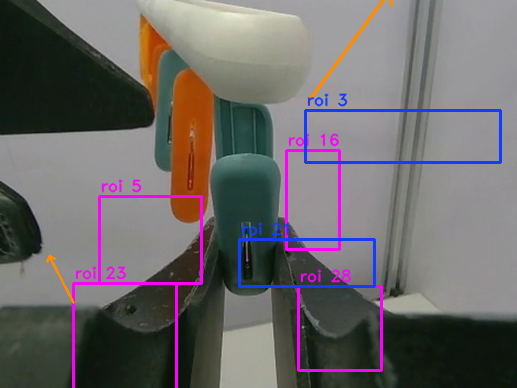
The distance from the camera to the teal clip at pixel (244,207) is 11.5 cm.
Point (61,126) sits 14.8 cm from the camera.
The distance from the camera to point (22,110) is 14.7 cm.
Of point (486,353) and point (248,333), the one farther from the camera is point (248,333).
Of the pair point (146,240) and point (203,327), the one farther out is point (146,240).
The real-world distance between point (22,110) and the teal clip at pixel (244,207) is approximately 9.0 cm.
